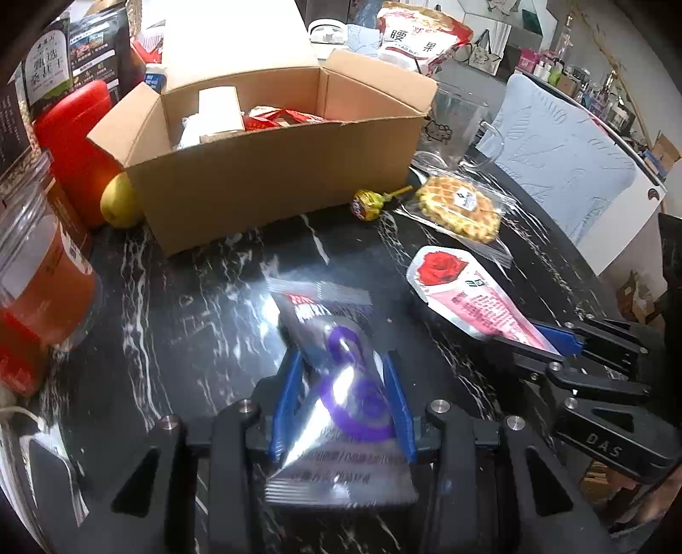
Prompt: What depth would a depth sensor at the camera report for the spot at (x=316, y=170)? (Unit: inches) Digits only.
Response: 7.0

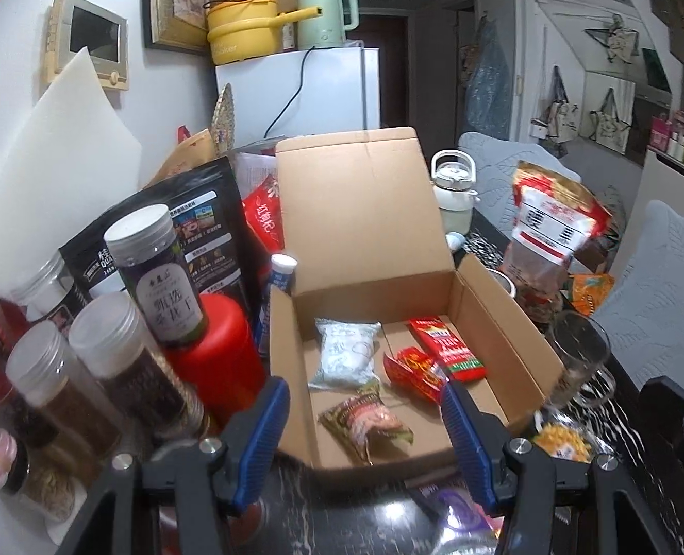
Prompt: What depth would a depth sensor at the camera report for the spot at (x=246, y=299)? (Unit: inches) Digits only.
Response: 15.9

